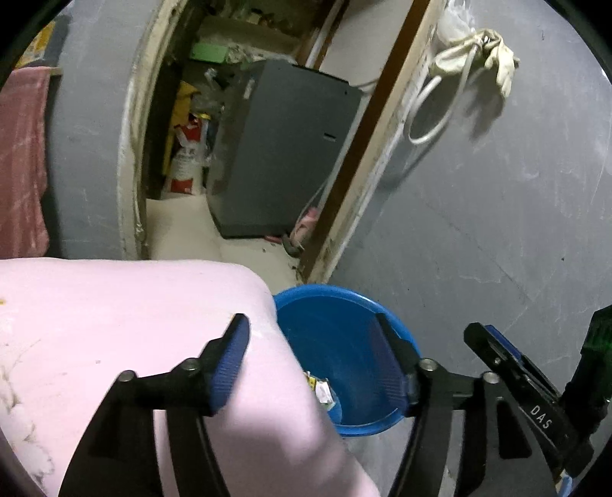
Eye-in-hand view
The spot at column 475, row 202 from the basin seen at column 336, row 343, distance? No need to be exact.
about 542mm
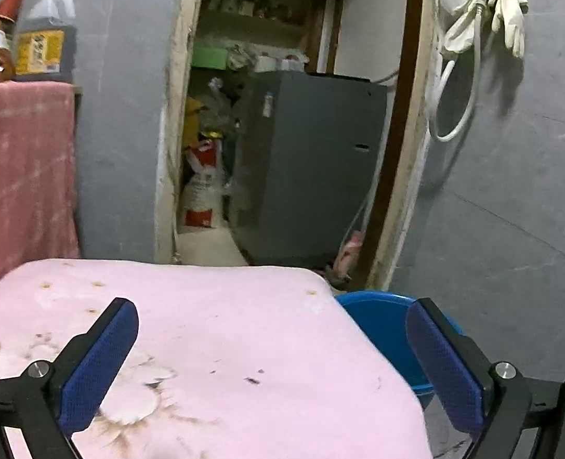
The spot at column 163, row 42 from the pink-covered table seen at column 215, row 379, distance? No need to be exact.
about 683mm
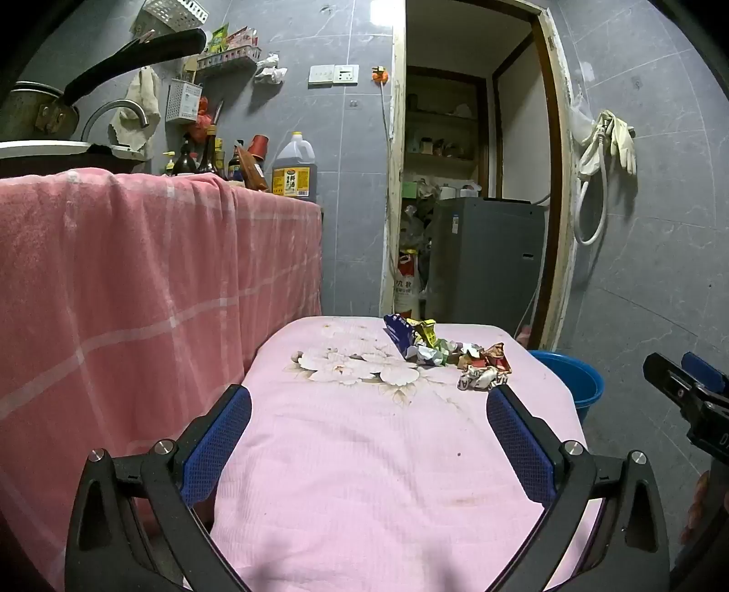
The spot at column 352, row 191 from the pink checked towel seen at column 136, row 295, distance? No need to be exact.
about 799mm
